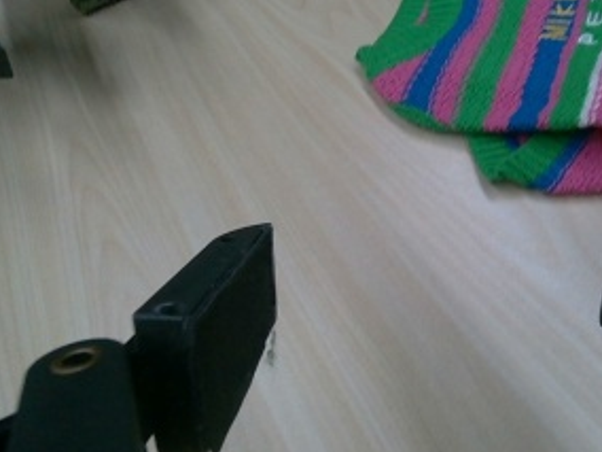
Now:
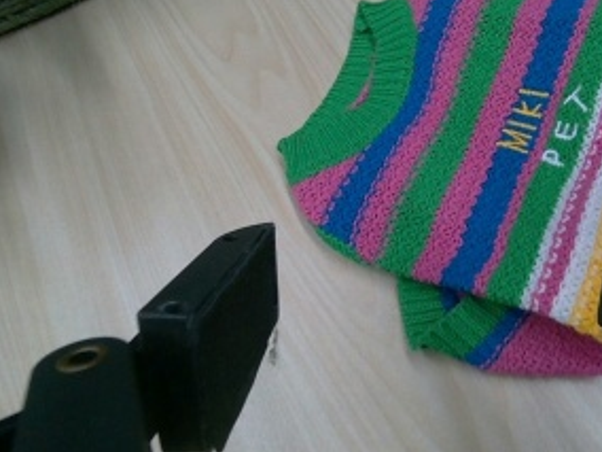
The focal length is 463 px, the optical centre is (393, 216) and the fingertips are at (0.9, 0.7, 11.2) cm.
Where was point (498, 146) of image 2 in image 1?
[541, 38]
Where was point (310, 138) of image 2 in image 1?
[384, 46]
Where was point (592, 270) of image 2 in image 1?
out of view
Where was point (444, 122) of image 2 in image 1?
[494, 26]
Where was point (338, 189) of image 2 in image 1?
[413, 75]
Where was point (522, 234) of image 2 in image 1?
[571, 88]
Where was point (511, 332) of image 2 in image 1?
[571, 159]
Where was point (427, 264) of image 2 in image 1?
[495, 116]
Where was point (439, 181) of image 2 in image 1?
[496, 64]
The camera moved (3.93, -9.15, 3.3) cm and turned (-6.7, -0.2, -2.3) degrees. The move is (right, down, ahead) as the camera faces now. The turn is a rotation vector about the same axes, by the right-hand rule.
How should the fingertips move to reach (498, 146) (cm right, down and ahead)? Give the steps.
In image 1: (541, 38)
Lens distortion: small
Corrected for the turn = (541, 38) rotated by (6.7, 0.2, 2.3) degrees = (559, -21)
Shift in y = -21 - 146 = -167 px
Pixels from centre = -21 - 216 = -237 px
Depth = (focal length × move down - pixels from centre × move ahead) / shift = (463 × (-9.15) - (-237) × 3.3) / (-167) = (-4236.45 - (-782.1)) / (-167) = -3454.35 / (-167) = 20.7 cm
Right of the camera = (x - centre x) × depth / focal length = (498 - 393) × 20.7 / 463 = 4.7 cm
Down from the camera = (y - centre y) × depth / focal length = (146 - 216) × 20.7 / 463 = -3.1 cm
Offset = (right, down, depth) - fingertips = (4.7, -3.1, 20.7) - (0.9, 0.7, 11.2) = (3.8, -3.8, 9.5) cm
Between the fingers? no
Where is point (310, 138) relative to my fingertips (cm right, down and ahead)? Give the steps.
In image 1: (384, 46)
Lens distortion: small
Corrected for the turn = (384, 46) rotated by (6.7, 0.2, 2.3) degrees = (394, -19)
Shift in y = -19 - 138 = -157 px
Pixels from centre = -19 - 216 = -235 px
Depth = (focal length × move down - pixels from centre × move ahead) / shift = (463 × (-9.15) - (-235) × 3.3) / (-157) = (-4236.45 - (-775.5)) / (-157) = -3460.95 / (-157) = 22.0 cm
Right of the camera = (x - centre x) × depth / focal length = (310 - 393) × 22.0 / 463 = -3.9 cm
Down from the camera = (y - centre y) × depth / focal length = (138 - 216) × 22.0 / 463 = -3.7 cm
Offset = (right, down, depth) - fingertips = (-3.9, -3.7, 22.0) - (0.9, 0.7, 11.2) = (-4.8, -4.4, 10.8) cm
Between the fingers? no
